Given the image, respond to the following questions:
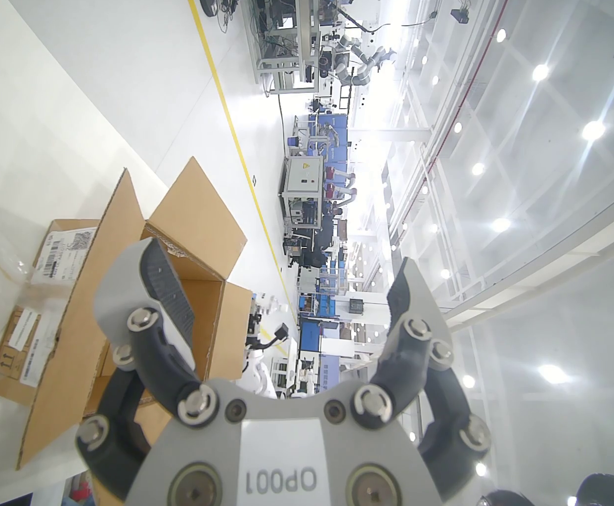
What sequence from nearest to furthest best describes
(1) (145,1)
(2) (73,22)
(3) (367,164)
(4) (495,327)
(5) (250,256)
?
(2) (73,22)
(1) (145,1)
(5) (250,256)
(4) (495,327)
(3) (367,164)

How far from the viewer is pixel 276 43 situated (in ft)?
9.943

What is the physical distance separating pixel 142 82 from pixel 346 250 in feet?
22.280

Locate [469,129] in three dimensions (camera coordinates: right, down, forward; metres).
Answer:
(3.608, -2.727, 5.181)

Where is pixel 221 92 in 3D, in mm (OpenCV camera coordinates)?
(-813, -1537, 2129)

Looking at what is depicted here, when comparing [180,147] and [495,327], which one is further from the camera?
[495,327]

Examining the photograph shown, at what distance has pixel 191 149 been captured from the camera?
1.734 meters

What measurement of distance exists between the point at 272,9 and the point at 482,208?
5.125 meters

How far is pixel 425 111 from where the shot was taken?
6.462 metres

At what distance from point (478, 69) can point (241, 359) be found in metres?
7.031

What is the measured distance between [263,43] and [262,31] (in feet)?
0.466

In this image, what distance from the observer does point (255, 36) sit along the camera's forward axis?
2.787 m

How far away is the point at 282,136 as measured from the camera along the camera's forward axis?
4.735m

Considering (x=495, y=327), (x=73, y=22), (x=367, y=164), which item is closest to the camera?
(x=73, y=22)

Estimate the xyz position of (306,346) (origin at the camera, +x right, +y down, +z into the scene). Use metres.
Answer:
(-0.011, 2.841, 7.284)

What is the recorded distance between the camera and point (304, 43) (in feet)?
8.976

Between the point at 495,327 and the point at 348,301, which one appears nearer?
the point at 495,327

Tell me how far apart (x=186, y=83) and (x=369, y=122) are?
22.074ft

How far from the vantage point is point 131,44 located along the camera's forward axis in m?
1.077

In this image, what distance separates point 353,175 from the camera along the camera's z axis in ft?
18.552

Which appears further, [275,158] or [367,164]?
[367,164]

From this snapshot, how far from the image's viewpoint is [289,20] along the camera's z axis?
3.185 meters

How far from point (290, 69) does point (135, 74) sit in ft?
8.526
